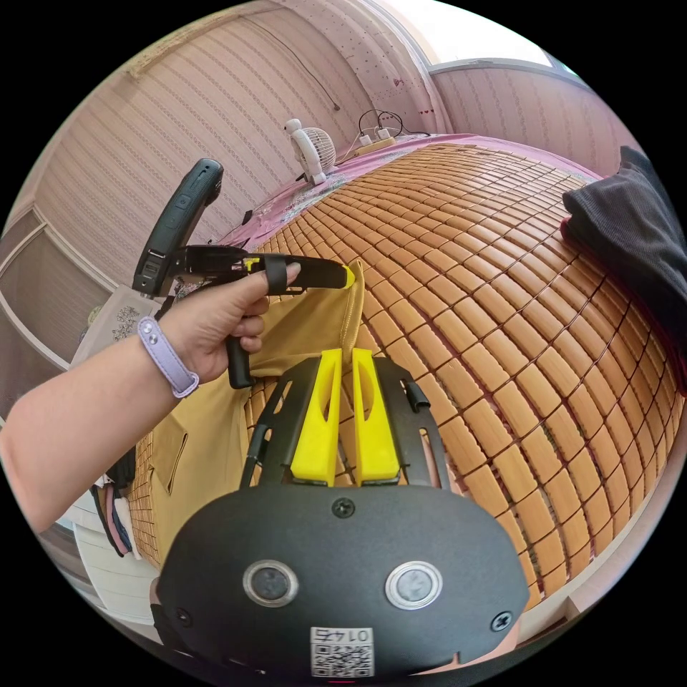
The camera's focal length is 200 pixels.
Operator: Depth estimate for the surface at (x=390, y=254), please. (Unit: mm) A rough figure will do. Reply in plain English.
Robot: 219 mm or so.
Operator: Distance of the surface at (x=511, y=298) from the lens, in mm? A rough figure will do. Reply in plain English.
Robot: 128 mm.
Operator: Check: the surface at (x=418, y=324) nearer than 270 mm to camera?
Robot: Yes
